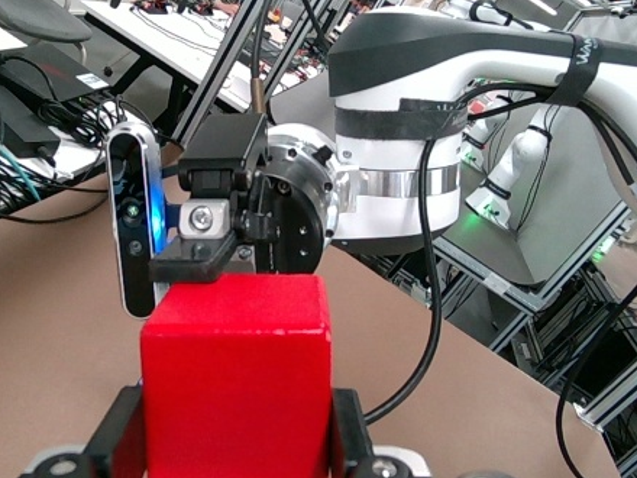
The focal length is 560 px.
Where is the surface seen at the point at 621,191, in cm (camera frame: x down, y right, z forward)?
(-3.3, 21.1, 40.7)

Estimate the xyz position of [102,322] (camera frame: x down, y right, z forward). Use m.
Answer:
(0.111, -0.289, 0.733)

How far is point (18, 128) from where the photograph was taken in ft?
3.044

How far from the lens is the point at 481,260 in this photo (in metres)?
2.138

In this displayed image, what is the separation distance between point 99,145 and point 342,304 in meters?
0.592

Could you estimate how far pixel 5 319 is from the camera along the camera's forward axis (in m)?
0.644

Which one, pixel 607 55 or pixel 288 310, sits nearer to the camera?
pixel 288 310

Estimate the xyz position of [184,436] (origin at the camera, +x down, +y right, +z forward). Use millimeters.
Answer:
(51, -35, 146)

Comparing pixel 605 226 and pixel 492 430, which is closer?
pixel 492 430

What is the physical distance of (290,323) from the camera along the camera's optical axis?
14.8 cm

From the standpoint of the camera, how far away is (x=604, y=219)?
2.138 m

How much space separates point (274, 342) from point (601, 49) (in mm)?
325

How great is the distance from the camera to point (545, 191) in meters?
2.706

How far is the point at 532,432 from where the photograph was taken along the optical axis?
1.197 m

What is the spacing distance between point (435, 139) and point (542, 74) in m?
0.078

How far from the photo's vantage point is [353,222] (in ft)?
1.250

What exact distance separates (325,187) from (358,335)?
807 millimetres

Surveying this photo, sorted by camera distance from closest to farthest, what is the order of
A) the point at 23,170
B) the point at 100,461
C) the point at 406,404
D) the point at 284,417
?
1. the point at 100,461
2. the point at 284,417
3. the point at 23,170
4. the point at 406,404

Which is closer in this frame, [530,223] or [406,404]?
[406,404]

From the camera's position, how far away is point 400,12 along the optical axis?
360 mm

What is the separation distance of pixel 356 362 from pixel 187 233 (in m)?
0.862

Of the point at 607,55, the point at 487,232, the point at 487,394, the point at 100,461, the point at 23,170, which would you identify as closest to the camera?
the point at 100,461

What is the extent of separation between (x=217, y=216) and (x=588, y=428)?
143.3 centimetres
